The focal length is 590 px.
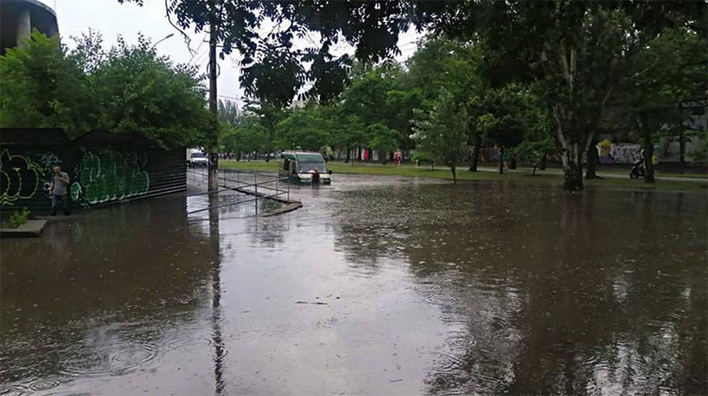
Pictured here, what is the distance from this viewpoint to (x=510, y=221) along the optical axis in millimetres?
16516

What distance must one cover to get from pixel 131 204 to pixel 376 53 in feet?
61.5

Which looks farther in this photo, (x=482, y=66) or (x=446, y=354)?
(x=482, y=66)

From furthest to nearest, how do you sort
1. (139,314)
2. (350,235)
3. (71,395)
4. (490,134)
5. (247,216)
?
(490,134) > (247,216) > (350,235) > (139,314) > (71,395)

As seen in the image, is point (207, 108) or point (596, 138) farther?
point (596, 138)

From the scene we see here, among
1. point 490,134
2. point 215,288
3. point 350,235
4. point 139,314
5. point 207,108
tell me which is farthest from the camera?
point 490,134

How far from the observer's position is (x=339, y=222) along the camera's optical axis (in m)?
16.3

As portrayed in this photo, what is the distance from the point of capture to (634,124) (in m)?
32.6

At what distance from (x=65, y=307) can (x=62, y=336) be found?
124 cm

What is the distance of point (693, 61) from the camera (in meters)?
28.9

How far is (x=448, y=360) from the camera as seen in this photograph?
5.51 metres

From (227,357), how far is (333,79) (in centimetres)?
279

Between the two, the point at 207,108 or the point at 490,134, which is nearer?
the point at 207,108

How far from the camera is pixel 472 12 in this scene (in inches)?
222

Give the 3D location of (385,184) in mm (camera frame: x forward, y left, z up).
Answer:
(34031, -1780, 757)

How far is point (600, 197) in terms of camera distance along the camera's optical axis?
24516mm

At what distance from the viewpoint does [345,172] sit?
51.4m

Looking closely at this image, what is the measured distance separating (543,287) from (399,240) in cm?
487

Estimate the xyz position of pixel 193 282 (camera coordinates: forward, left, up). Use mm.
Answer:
(8836, 2385, -1259)

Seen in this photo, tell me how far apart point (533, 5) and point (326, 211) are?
14000 mm

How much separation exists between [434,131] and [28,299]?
1205 inches

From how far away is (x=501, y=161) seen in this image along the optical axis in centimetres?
4438

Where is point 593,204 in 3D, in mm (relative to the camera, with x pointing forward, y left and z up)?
(21656, -8737, -221)
